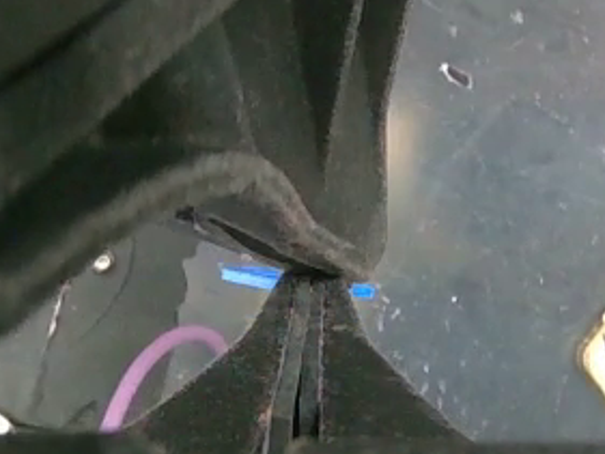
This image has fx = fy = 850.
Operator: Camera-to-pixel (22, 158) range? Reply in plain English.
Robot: In camera coordinates, pixel (22, 158) has a depth of 5 centimeters.
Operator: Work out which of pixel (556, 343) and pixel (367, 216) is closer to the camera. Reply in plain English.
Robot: For pixel (556, 343) versus pixel (367, 216), closer to the camera is pixel (367, 216).
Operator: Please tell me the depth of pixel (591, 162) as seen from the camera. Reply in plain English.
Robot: From where the picture was taken, pixel (591, 162) is about 58 centimeters away.
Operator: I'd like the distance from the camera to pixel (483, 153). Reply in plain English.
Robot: Pixel (483, 153) appears at a camera distance of 54 centimeters.
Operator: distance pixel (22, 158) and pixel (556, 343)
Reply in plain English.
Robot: Going straight from pixel (22, 158) to pixel (556, 343) covers 56 centimeters.
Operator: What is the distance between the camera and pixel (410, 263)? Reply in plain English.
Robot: Measured from the camera, pixel (410, 263) is 51 centimeters away.
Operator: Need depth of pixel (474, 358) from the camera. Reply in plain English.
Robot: The distance between the lens and pixel (474, 358) is 54 centimeters.
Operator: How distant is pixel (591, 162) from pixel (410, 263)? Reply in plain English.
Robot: The direct distance between pixel (410, 263) and pixel (591, 162) works out to 17 centimeters.
